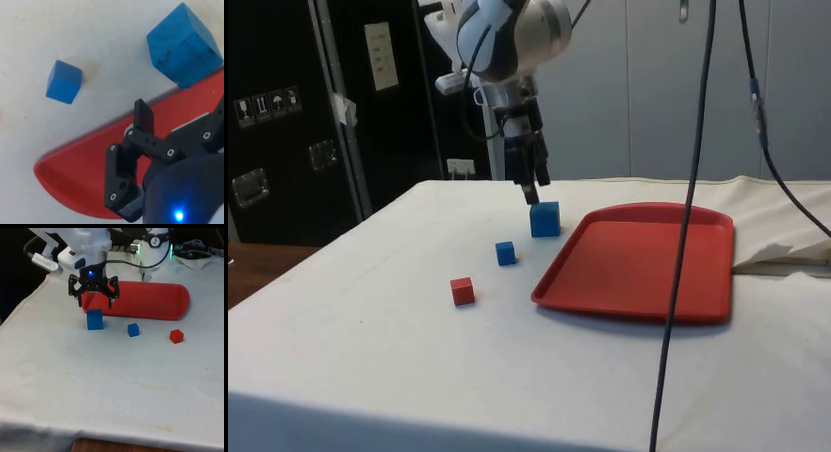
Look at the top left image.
Query: width of the small blue block near <64, 81>? Report lengths in inches.
Result: ~1.4 inches
Query: Q: distance between the red tray near <91, 163> and the large blue block near <184, 45>? Report lengths in inches.
Result: ~10.6 inches
Query: Would you say the large blue block near <184, 45> or the small blue block near <64, 81> is farther from the camera?
Result: The small blue block
Query: Please tell me the depth of the red tray near <91, 163> as seen from the camera. Report lengths in inches.
Result: ~17.4 inches
